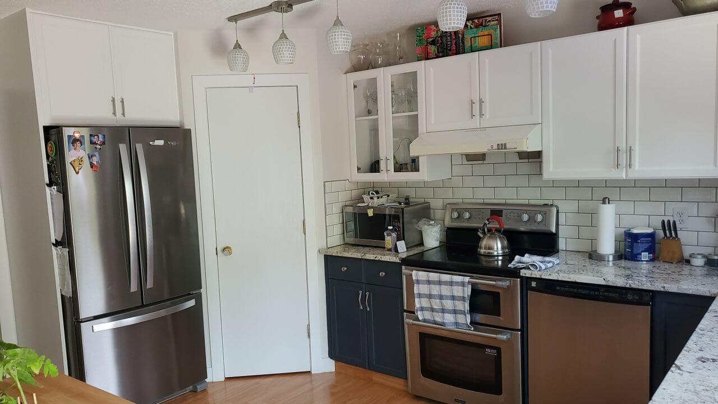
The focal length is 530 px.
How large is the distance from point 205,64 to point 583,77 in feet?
7.80

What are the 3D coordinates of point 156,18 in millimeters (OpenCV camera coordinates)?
(-1214, -1100, 3180)

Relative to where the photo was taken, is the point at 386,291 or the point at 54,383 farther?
the point at 386,291

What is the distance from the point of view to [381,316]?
3533 millimetres

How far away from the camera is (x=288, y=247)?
3793mm

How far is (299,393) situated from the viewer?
11.7 feet

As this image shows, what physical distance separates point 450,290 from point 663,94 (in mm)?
1522

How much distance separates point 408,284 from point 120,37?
92.2 inches

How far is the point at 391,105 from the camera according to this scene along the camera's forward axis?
3635mm

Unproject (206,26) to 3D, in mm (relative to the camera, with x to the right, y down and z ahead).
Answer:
(-984, -1136, 3430)

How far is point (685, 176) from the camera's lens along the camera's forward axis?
267 centimetres

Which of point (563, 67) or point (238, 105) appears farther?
point (238, 105)

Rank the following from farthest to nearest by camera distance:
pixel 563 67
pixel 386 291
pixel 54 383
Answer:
pixel 386 291
pixel 563 67
pixel 54 383

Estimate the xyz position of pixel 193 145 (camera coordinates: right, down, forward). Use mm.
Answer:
(-1128, -387, 3613)

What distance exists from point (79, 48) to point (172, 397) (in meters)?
2.26

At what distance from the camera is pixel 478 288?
120 inches

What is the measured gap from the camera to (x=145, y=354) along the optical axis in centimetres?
331

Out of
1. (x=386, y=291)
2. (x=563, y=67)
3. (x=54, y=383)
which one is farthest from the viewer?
(x=386, y=291)

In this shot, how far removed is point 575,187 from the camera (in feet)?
10.8

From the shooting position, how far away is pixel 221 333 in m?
3.77

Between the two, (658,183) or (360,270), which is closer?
(658,183)

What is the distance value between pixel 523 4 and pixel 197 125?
2240mm

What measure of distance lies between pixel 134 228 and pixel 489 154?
7.65 feet
